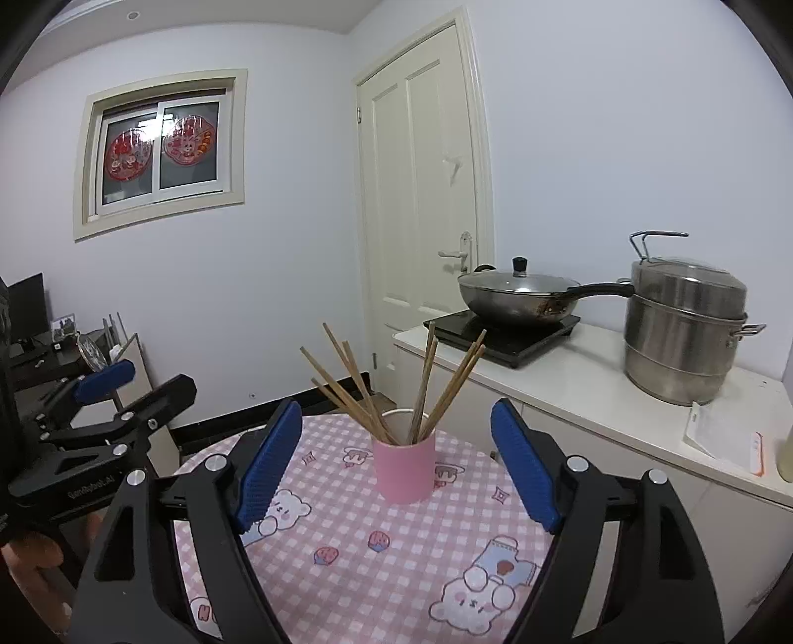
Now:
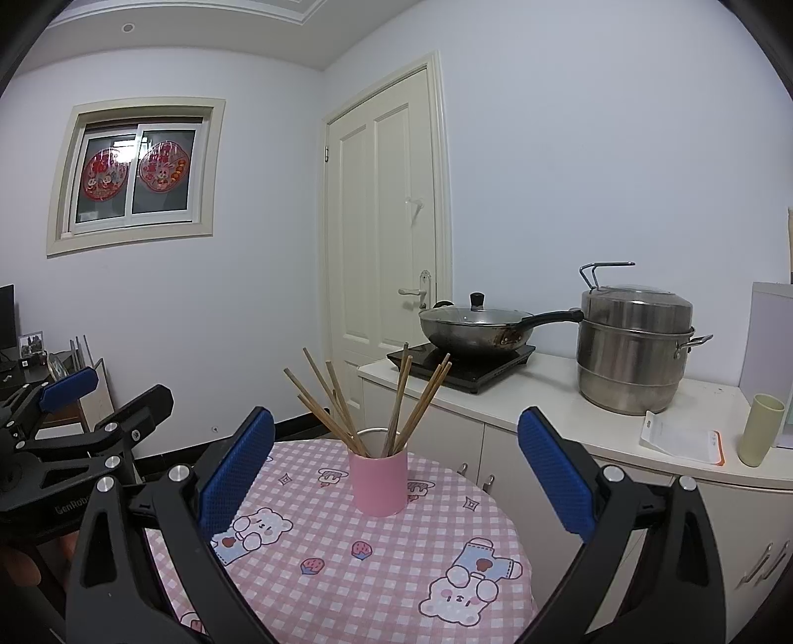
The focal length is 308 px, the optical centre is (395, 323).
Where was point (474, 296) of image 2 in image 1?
[516, 261]
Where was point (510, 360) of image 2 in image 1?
[554, 332]
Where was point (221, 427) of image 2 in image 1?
[258, 393]
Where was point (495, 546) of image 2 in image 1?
[520, 547]
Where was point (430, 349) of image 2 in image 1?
[470, 316]
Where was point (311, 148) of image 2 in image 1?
[342, 110]
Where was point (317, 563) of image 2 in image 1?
[331, 553]
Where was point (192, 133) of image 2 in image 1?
[216, 104]
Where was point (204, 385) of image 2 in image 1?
[242, 352]
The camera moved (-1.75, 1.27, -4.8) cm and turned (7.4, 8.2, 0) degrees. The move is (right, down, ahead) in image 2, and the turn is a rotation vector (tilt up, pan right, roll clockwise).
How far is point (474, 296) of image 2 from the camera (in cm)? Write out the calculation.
Match in image 1: (516, 261)
Lens distortion: too large to triangulate
Depth ≈ 81.7 cm
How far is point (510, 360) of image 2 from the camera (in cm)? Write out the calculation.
Match in image 1: (554, 332)
Lens distortion: too large to triangulate
Depth ≈ 74.2 cm
